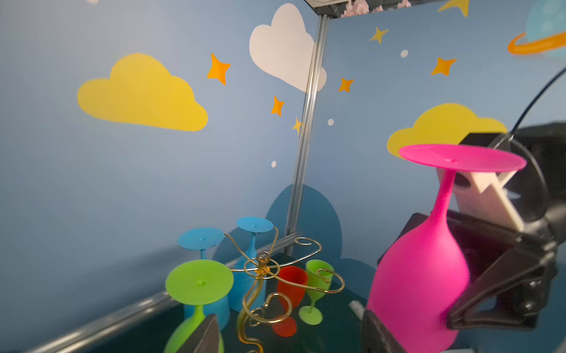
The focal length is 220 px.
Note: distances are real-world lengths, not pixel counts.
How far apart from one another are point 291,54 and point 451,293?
75.8 centimetres

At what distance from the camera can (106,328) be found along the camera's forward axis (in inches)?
18.14

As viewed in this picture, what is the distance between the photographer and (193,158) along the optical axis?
0.576m

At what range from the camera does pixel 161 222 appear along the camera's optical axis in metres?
0.548

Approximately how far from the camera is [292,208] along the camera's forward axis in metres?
0.989

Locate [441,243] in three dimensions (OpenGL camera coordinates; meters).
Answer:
(0.122, -0.049, -0.162)

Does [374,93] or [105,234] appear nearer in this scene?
[105,234]

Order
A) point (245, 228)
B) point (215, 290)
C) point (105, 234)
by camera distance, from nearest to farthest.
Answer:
1. point (215, 290)
2. point (245, 228)
3. point (105, 234)

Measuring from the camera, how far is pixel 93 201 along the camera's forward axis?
436mm

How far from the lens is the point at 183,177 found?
567 millimetres

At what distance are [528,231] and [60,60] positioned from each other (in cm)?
63.3

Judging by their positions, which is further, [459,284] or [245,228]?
[245,228]

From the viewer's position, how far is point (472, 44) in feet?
2.023

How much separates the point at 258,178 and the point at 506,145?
663mm

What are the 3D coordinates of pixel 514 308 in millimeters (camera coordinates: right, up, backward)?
(201, -106, -175)

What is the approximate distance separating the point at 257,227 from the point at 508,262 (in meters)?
0.335

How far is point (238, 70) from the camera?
61.5 centimetres
